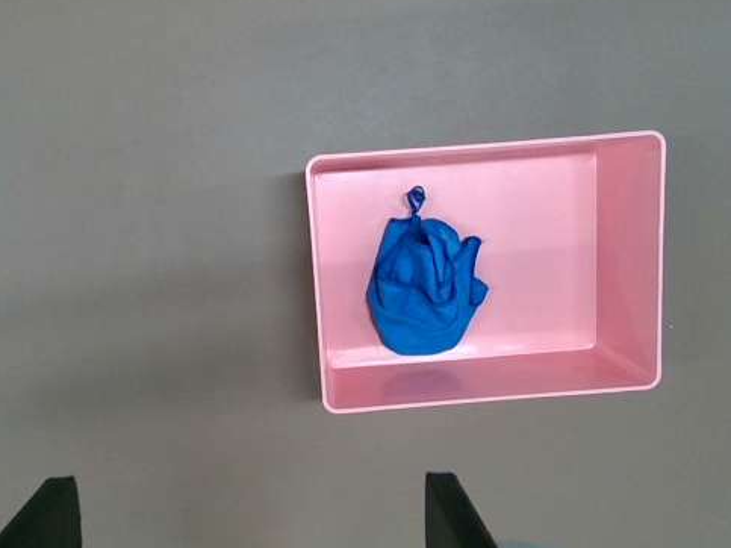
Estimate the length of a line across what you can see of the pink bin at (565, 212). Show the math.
Physical span ≈ 33.2 cm
Opposite edges: (316, 285), (661, 259)
Span in pixels = sqrt((661 - 316)^2 + (285 - 259)^2) = 346 px
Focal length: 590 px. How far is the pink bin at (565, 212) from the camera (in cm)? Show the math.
Depth = focal length * physical span / span in pixels = 590 * 33.2 / 346 = 56.6 cm
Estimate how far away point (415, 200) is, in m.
0.611
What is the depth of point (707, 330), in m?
0.636
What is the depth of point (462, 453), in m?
0.661
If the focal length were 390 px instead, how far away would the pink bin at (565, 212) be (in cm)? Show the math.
Depth = focal length * physical span / span in pixels = 390 * 33.2 / 346 = 37.4 cm
